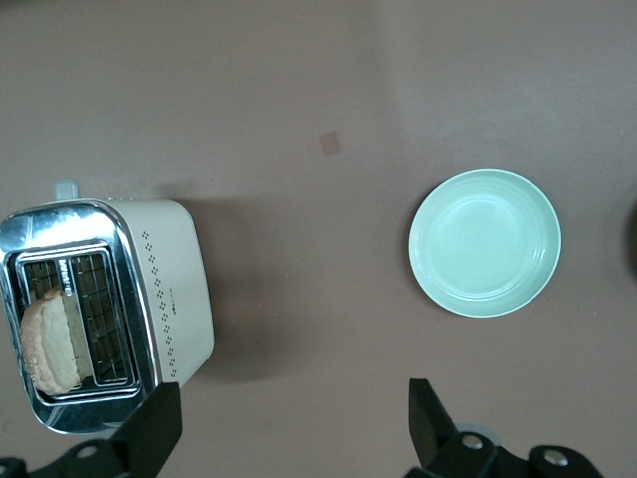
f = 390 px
How much distance separates the camera from pixel (45, 181), in inches?
Answer: roughly 22.4 in
Find a bread slice and give the pixel.
Answer: (50, 344)
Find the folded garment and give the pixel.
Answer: I'd need a view that shows the folded garment, and this one doesn't.
Let me check the distance from pixel (376, 413) to pixel (485, 137). I need it in inches.
Answer: roughly 16.7 in
